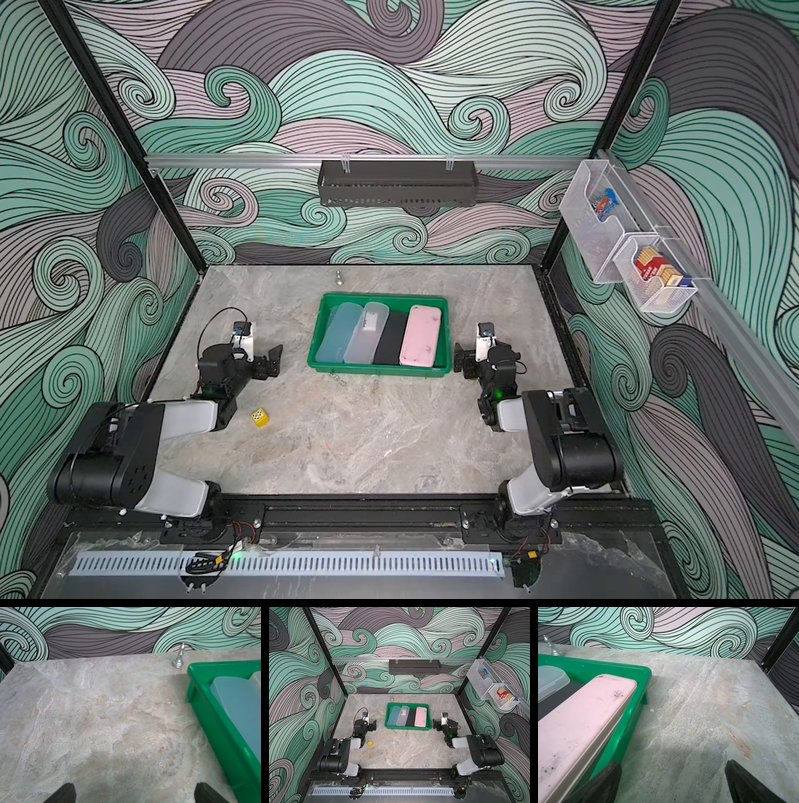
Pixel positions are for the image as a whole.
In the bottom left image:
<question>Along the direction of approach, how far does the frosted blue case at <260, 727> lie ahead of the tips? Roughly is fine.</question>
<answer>0.10 m</answer>
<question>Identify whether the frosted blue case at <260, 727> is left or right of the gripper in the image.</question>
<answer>right</answer>
